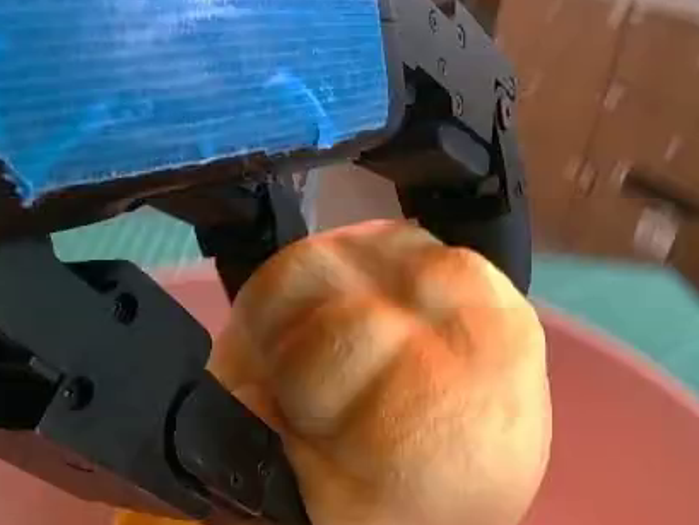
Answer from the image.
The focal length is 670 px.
Comparing the spot at (645,127) with the spot at (558,55), the object at greater depth is the spot at (558,55).
The real-world distance between the spot at (643,187) and the spot at (561,284) is approximately 1.51m.
The spot at (293,447) has a depth from the camera of 0.11m.
The distance from the camera to the spot at (508,28) exceeds that to the spot at (311,476) by 2.38m.
In this image, the depth of the spot at (561,284) is roughly 0.45m.
A string stretched from the spot at (558,55) to the spot at (508,28) would measure 0.32m.
The photo places the spot at (643,187) at a depth of 1.79m.
